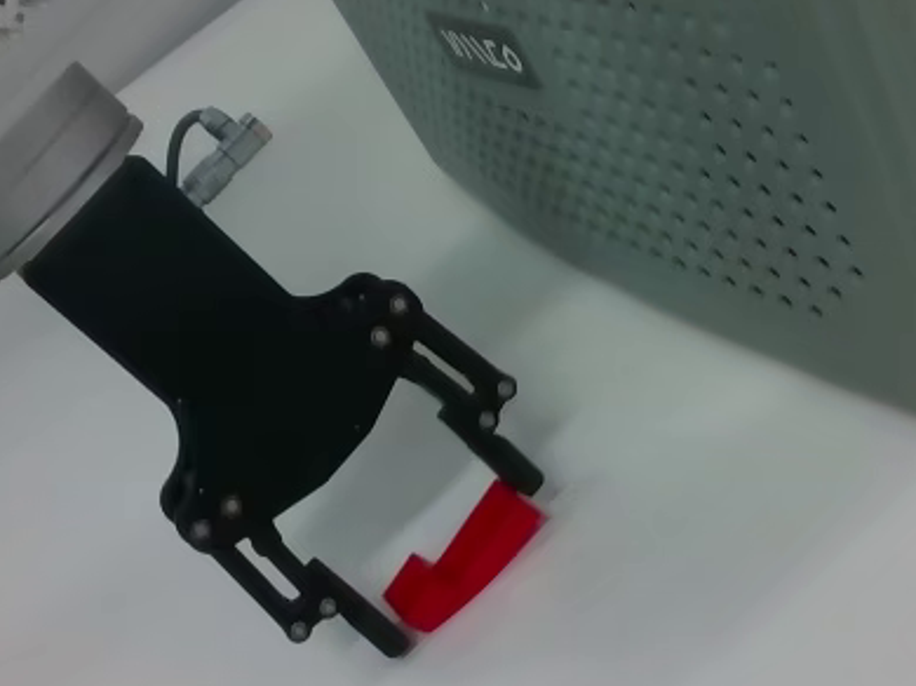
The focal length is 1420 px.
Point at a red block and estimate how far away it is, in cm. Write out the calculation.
Position in the image: (468, 557)
Opposite edges: (397, 618), (527, 499)
Size in pixels = √((527 − 397)² + (618 − 499)²) = 176 px
Real size ≈ 5.0 cm
Distance = focal length × real size ÷ size in pixels = 1420 × 5.0 ÷ 176 = 40.3 cm
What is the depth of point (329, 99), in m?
0.701
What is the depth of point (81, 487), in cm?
55.5
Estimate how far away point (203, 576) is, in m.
0.477
